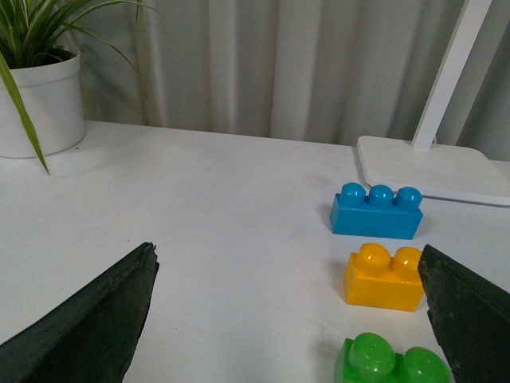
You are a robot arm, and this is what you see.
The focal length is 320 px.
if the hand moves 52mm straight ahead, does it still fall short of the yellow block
Yep.

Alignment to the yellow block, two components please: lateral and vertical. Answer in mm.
Right: 101mm and down: 129mm.

